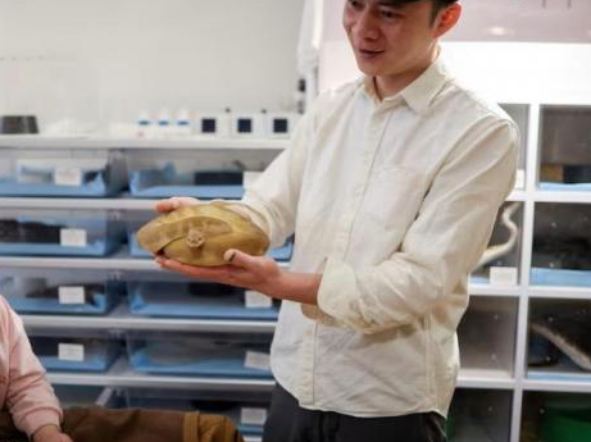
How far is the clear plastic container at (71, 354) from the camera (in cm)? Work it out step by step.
Edge pixels: (31, 344), (123, 348)
True size ≈ 28.8 cm
Apparent size = √((123 - 31)² + (348 - 344)²) = 92 px
Focal length ≈ 680 px
Distance from the camera = focal length × true size / apparent size = 680 × 28.8 / 92 = 212.9 cm
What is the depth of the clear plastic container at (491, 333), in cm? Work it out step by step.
Edge pixels: (487, 296), (487, 369)
True size ≈ 21.5 cm
Apparent size = 369 - 296 = 73 px
Distance from the camera = focal length × true size / apparent size = 680 × 21.5 / 73 = 200.3 cm
